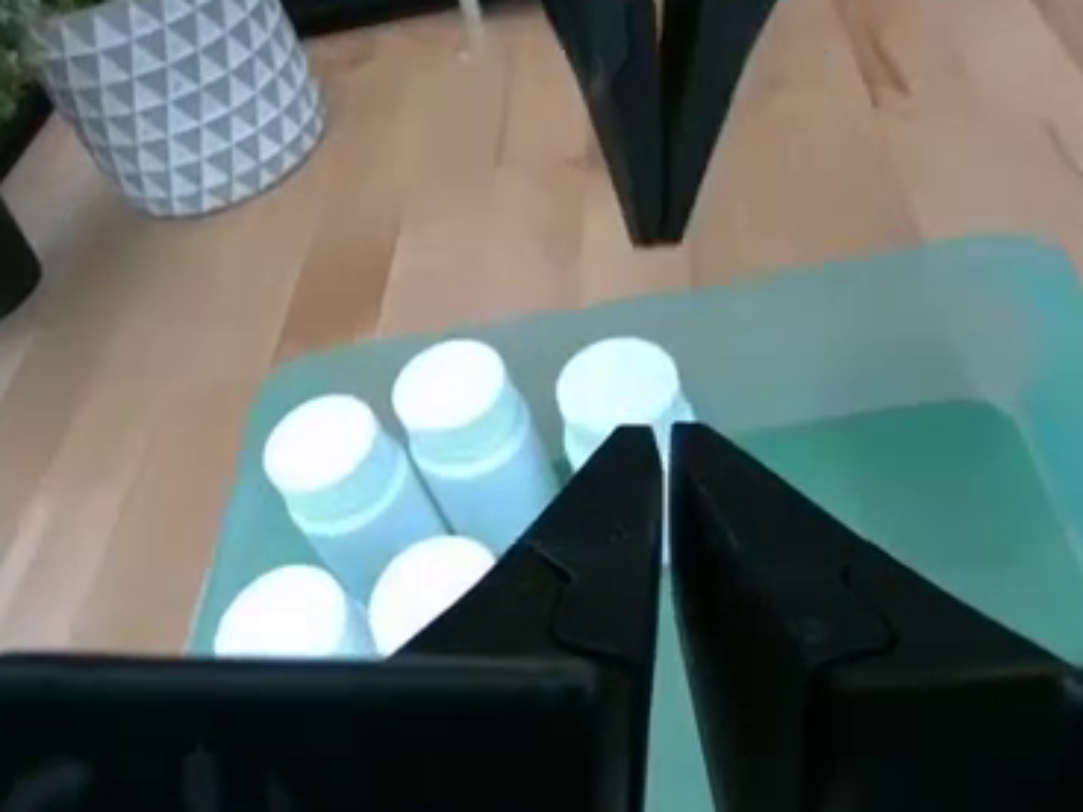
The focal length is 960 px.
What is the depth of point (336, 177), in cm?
53.2
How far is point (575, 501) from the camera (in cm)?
8.4
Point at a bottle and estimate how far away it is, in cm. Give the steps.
Position in the image: (472, 439)
Opposite edges: (422, 472), (530, 418)
Apparent size = sqrt((530 - 422)**2 + (472 - 418)**2) = 121 px
Real size ~ 3.7 cm
Distance = focal length * real size / apparent size = 960 * 3.7 / 121 = 29.4 cm
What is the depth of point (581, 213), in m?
0.458
